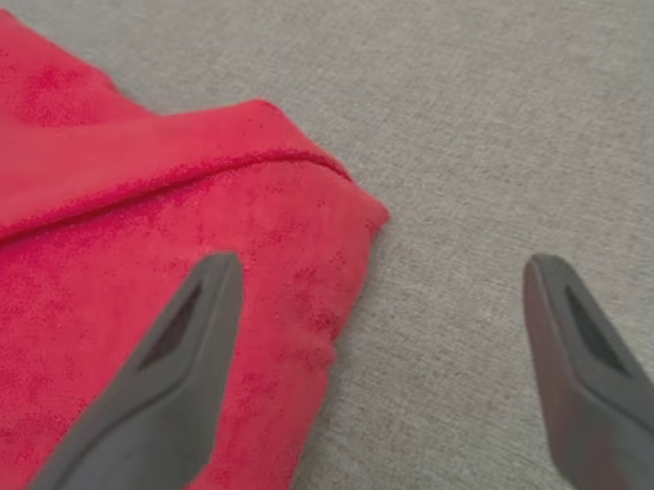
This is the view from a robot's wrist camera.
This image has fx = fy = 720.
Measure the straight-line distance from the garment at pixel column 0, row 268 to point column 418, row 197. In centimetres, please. 12 centimetres
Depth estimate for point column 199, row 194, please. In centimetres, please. 19 centimetres
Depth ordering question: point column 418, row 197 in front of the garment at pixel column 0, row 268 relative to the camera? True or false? False
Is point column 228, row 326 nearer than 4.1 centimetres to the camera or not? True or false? False
